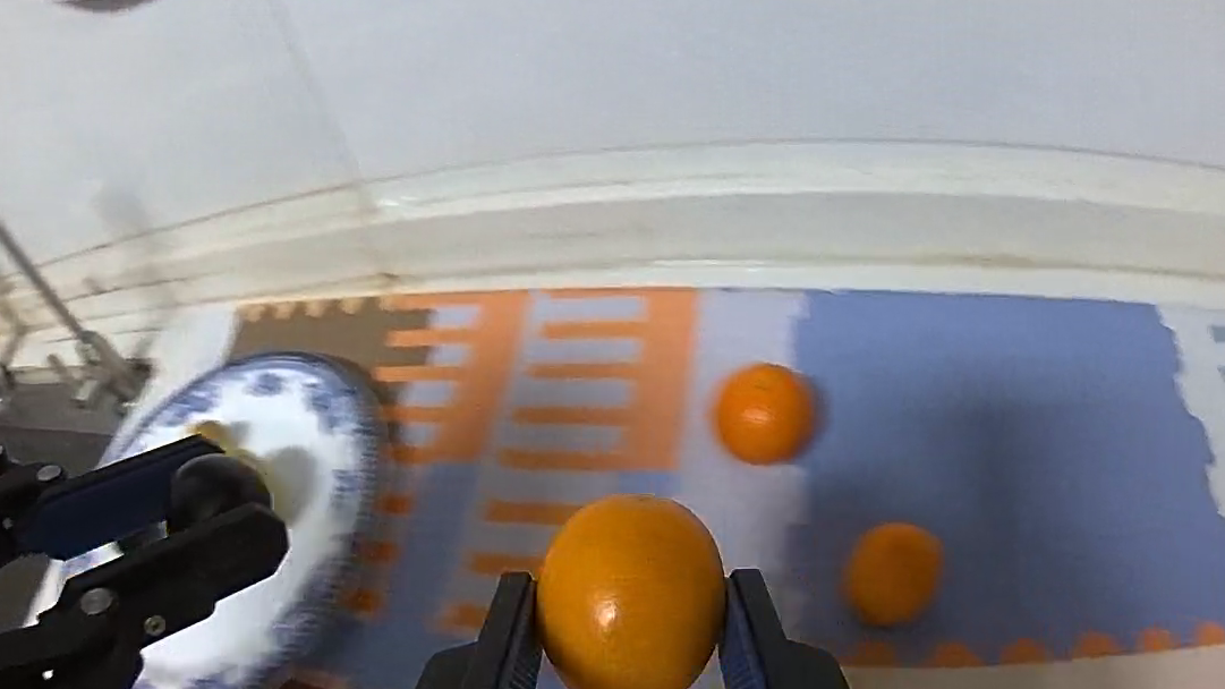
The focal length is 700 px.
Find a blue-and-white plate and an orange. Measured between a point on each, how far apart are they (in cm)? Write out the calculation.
Blue-and-white plate: pixel (300, 413), depth ~ 33.3 cm
Orange: pixel (628, 581), depth ~ 10.6 cm
Gap in the image plane ~ 17.1 cm
Depth gap = 33.3 - 10.6 = 22.7 cm
Total distance = sqrt(gap in the image plane**2 + depth gap**2) = sqrt(17.1**2 + 22.7**2) = 28.4 cm
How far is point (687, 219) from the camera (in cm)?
33.9
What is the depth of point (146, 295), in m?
0.451
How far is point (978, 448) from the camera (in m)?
0.257
